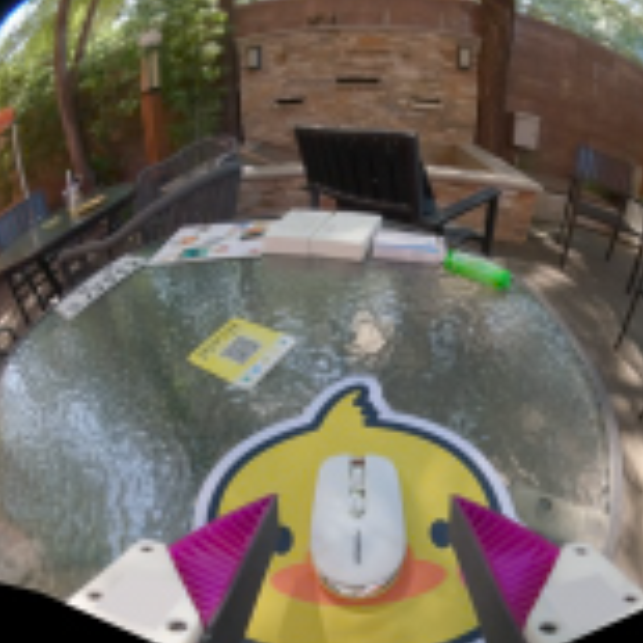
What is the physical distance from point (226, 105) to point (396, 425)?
13.623 ft

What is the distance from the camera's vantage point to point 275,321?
1.317ft

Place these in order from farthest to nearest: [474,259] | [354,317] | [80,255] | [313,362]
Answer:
[80,255]
[474,259]
[354,317]
[313,362]

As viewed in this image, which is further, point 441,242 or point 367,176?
point 367,176

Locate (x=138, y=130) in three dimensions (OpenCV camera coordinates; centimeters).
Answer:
(-216.0, -227.1, 334.5)

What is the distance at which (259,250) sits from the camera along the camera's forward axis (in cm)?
55.1

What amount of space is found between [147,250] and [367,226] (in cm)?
40.0

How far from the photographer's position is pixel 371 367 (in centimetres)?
33.3

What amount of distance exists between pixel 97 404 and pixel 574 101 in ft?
16.612

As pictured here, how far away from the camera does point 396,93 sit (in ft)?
10.922

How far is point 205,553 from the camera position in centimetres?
9.8

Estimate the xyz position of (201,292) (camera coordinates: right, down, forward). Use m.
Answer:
(-0.162, -0.042, 0.470)

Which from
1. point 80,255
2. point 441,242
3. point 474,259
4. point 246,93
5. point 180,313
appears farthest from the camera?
point 246,93

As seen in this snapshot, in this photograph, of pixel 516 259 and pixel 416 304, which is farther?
pixel 516 259

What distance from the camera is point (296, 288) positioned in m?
0.458

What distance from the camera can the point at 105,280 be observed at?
0.539 metres

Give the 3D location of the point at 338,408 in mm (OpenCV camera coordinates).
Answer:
(13, 72, 295)

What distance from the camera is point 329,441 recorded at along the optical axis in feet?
0.880

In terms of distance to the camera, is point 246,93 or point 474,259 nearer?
point 474,259

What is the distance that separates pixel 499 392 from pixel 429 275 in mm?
212

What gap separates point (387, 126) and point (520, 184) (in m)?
2.025

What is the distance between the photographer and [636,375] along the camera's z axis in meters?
1.199

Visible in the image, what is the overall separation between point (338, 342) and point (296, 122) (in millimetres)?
4034
